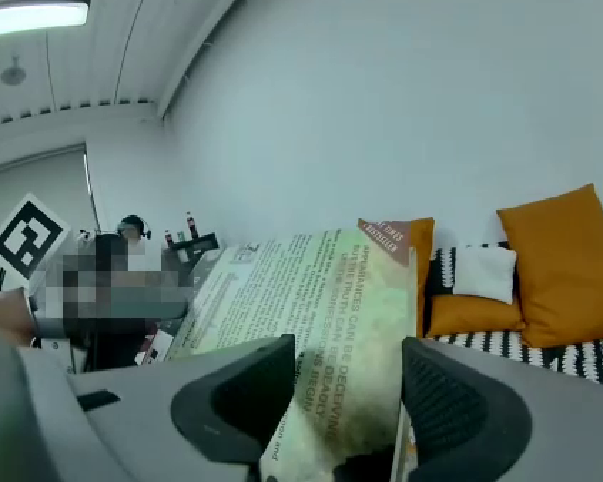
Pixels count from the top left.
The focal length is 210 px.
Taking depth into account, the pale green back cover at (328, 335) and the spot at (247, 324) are 62 millimeters apart.
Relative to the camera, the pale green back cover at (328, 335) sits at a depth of 121 millimeters.
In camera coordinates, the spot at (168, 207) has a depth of 2402 millimeters.
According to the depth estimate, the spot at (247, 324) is 151 millimeters from the camera.
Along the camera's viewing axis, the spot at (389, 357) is 102 millimeters out.
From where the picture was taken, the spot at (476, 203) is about 673 millimeters away.
